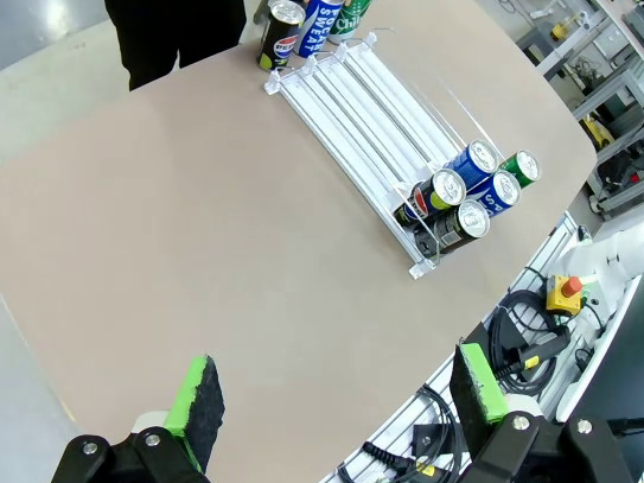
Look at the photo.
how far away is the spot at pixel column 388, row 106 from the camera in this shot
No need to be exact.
28 in

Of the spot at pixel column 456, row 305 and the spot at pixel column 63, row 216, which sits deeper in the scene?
the spot at pixel column 456, row 305

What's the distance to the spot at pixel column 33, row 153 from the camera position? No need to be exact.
19 in

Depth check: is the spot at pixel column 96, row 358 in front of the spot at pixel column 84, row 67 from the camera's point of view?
yes

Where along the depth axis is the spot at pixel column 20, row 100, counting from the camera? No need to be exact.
53 in

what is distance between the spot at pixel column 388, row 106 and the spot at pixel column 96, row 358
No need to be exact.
23 in

